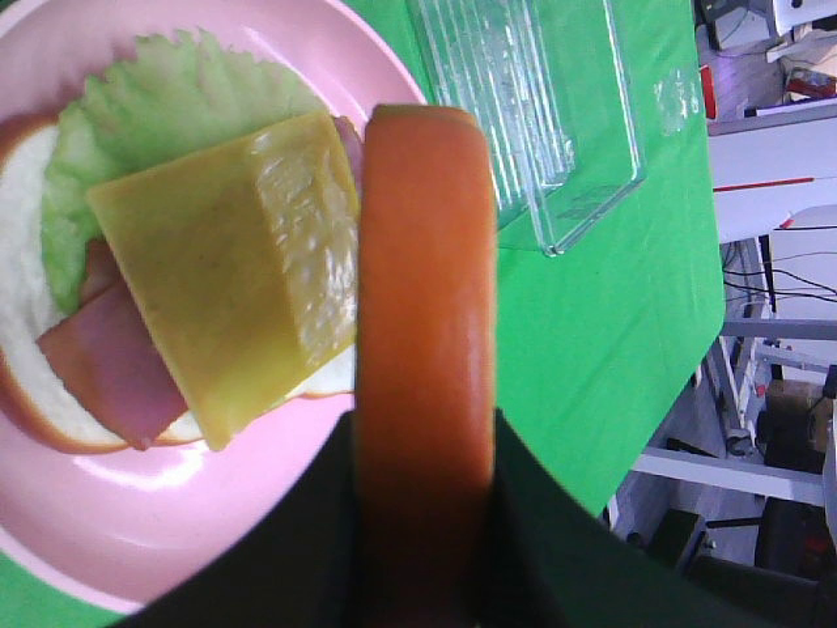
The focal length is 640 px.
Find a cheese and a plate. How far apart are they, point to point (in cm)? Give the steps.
Cheese: pixel (230, 238), depth: about 19.1 cm
Plate: pixel (114, 529), depth: about 18.9 cm
Offset in the image plane: about 9.1 cm
Depth offset = 19.1 - 18.9 = 0.2 cm
Straight-line distance = sqrt(offset in the image plane^2 + depth offset^2) = sqrt(9.1^2 + 0.2^2) = 9.1 cm
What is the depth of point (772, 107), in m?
3.88
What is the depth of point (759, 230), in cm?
168.5
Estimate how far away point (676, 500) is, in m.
2.71
